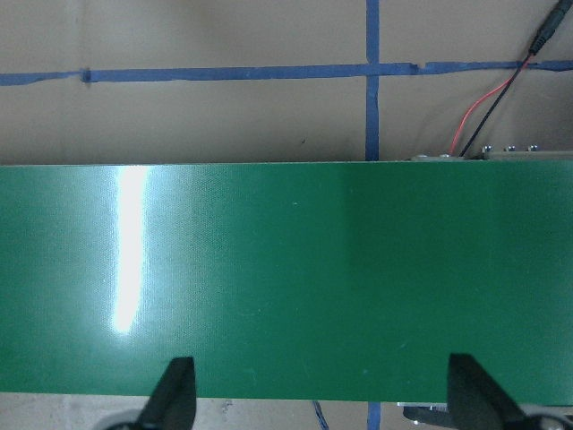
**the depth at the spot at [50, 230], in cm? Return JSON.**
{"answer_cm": 27.4}

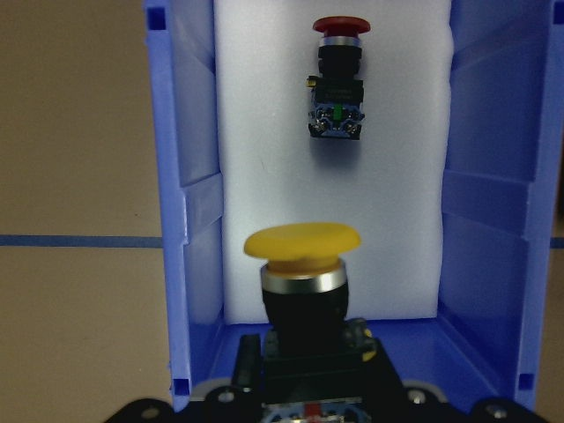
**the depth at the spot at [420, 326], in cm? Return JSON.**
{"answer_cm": 32.6}

